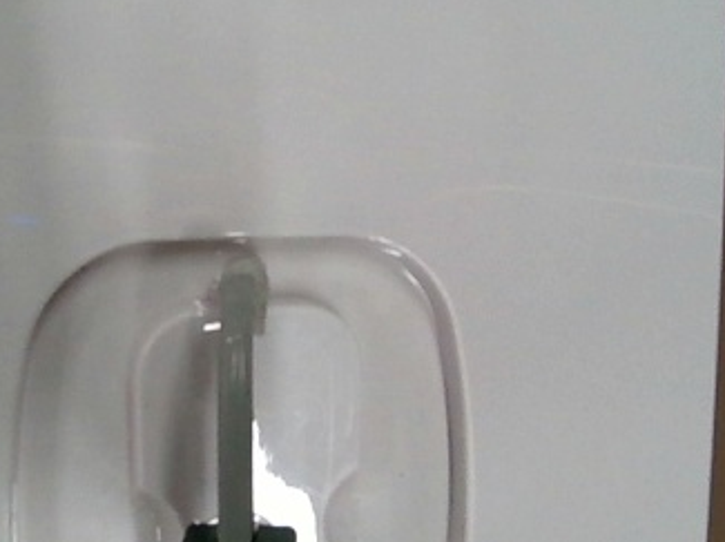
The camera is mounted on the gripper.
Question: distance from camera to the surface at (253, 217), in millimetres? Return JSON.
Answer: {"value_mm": 178}

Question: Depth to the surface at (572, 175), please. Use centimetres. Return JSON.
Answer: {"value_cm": 19.8}

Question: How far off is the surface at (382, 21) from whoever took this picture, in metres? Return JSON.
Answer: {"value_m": 0.181}

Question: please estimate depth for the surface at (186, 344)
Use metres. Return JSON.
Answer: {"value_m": 0.175}

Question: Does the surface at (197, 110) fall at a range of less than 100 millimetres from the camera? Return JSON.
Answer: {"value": false}

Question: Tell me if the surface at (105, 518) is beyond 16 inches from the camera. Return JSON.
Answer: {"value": false}

